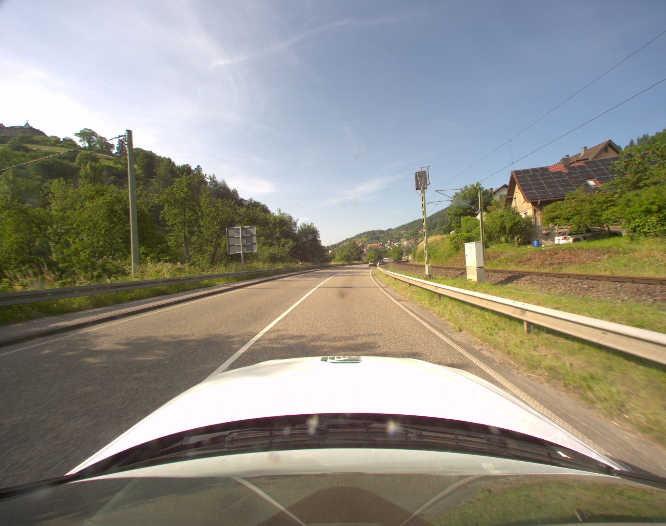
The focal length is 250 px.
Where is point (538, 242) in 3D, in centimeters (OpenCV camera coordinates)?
(2204, -210, 2740)

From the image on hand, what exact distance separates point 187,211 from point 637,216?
34.3m

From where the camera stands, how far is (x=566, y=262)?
15.7 meters

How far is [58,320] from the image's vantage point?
6125mm

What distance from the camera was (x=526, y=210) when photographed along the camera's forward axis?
98.8 ft

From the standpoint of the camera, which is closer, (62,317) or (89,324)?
(89,324)

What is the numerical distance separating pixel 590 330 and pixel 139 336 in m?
7.59

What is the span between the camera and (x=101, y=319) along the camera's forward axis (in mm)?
6315

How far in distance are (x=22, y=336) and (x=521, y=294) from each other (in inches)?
455

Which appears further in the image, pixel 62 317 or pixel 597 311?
pixel 62 317

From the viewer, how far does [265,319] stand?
22.1 ft

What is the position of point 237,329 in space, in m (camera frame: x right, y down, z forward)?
(-2.28, 1.53, 5.65)

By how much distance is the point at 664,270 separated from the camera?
29.4 feet

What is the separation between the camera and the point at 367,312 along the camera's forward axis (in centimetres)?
743

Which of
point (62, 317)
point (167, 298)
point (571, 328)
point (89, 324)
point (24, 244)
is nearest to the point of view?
point (571, 328)

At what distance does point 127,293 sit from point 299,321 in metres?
7.46

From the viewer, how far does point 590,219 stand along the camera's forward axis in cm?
2085

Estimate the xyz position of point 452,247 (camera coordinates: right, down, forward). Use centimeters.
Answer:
(1677, -204, 3629)

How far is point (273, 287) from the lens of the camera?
14.5 meters

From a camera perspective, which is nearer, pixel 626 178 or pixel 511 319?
pixel 511 319

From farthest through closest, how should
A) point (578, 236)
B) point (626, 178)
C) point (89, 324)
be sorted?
point (578, 236)
point (626, 178)
point (89, 324)

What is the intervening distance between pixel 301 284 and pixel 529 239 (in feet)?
93.8

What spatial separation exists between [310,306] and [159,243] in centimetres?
1682
